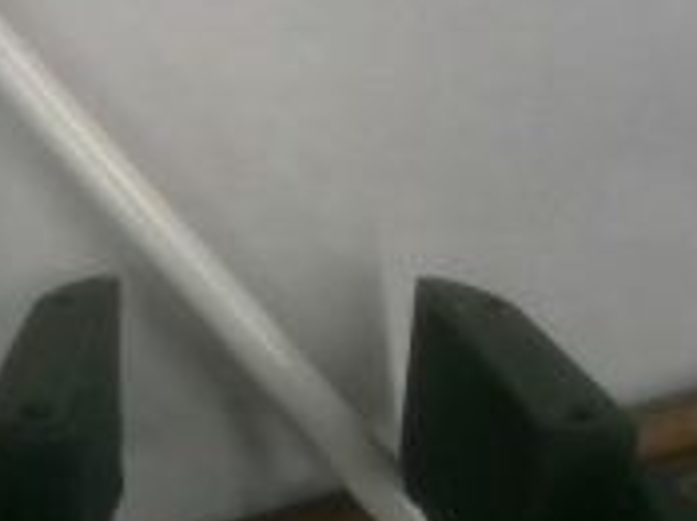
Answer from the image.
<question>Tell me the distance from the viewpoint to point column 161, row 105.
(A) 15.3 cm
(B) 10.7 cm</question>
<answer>B</answer>
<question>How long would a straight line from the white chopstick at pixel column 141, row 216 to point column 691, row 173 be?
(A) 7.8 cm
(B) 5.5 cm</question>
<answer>A</answer>
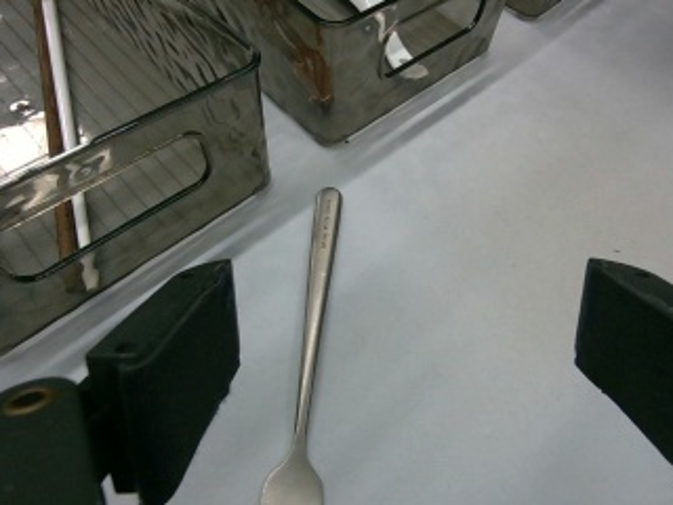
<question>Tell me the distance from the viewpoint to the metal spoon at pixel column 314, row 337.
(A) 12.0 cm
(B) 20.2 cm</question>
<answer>B</answer>
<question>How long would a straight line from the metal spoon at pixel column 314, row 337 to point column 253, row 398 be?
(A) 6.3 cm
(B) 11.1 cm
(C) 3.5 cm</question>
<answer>C</answer>
